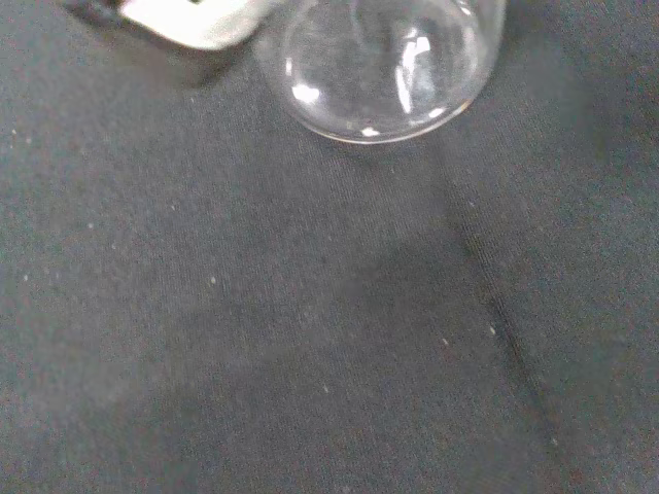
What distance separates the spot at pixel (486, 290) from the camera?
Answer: The depth is 141mm.
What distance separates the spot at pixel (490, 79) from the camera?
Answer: The depth is 164mm.
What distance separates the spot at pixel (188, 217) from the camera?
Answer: The depth is 161mm.
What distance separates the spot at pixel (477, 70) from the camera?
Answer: The depth is 160mm.
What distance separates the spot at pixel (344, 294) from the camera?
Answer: The depth is 146mm.
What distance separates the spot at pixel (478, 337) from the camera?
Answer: The depth is 137mm.
